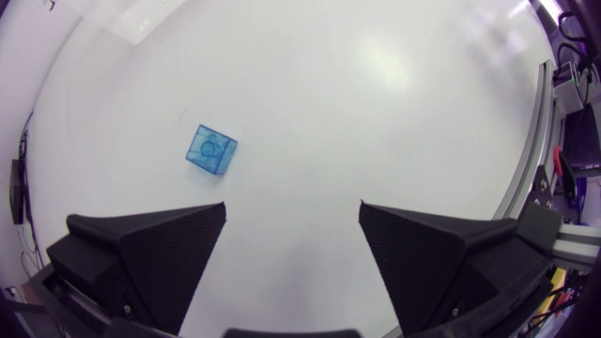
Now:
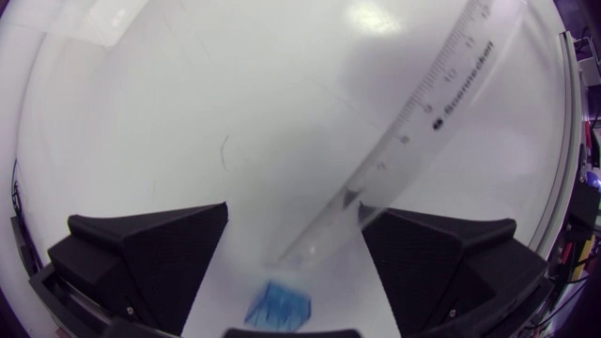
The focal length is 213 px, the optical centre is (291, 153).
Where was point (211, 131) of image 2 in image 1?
[177, 106]
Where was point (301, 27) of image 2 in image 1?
[240, 50]
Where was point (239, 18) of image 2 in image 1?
[209, 41]
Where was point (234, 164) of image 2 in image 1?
[184, 126]
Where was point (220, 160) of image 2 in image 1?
[177, 123]
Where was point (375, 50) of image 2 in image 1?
[282, 65]
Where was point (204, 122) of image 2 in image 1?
[175, 100]
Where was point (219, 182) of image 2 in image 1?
[174, 136]
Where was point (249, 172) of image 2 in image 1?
[190, 132]
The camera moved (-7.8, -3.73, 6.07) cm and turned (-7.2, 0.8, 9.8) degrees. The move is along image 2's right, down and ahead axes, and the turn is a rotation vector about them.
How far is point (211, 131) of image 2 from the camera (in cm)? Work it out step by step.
Same point in image 1: (177, 106)
Lens distortion: too large to triangulate
Estimated depth ≈ 12.2 cm
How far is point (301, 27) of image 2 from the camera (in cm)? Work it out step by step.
Same point in image 1: (240, 50)
Lens distortion: too large to triangulate
Estimated depth ≈ 11.5 cm
